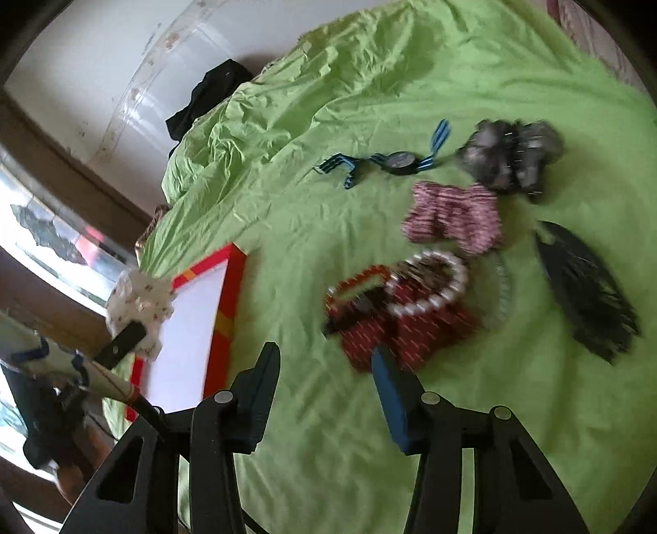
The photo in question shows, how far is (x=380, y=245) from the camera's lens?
23.1 centimetres

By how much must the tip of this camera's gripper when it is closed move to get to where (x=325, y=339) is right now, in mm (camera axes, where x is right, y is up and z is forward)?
(-1, -12, 86)

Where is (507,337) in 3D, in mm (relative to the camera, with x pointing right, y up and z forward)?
(120, -36, 131)

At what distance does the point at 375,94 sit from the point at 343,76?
2.89 inches

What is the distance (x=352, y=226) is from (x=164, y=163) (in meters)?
1.129

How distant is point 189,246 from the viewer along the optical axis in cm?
50.5

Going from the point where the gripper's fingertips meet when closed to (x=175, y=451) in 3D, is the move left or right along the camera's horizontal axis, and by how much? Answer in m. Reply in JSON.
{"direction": "left", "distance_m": 0.047}

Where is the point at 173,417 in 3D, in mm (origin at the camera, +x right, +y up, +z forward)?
(-50, -45, 64)

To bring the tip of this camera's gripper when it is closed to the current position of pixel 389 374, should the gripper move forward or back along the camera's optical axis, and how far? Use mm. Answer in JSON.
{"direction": "back", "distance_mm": 45}

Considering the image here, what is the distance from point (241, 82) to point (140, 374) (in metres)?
0.754

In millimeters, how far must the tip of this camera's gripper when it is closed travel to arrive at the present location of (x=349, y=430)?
78

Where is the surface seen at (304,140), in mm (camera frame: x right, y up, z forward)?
(-35, 258, 403)

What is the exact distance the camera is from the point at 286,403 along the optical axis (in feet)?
0.658

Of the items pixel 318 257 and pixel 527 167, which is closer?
pixel 527 167

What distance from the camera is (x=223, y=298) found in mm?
289

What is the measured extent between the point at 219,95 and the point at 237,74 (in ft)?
0.263

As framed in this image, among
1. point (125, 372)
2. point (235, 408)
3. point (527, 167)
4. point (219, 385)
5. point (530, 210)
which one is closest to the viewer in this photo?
point (235, 408)

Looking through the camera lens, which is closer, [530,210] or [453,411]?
[453,411]

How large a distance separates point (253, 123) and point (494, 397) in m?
0.585

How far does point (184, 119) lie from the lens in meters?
0.566

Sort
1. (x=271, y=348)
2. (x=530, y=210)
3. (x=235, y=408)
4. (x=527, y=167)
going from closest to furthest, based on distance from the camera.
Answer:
(x=235, y=408)
(x=271, y=348)
(x=527, y=167)
(x=530, y=210)

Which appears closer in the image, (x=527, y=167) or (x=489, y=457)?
(x=489, y=457)

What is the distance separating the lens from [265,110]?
1.408 ft

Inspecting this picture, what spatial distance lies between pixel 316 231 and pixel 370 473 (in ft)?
0.798

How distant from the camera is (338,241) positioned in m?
0.257

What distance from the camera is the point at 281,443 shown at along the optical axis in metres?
0.178

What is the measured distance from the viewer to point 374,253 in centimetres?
23.0
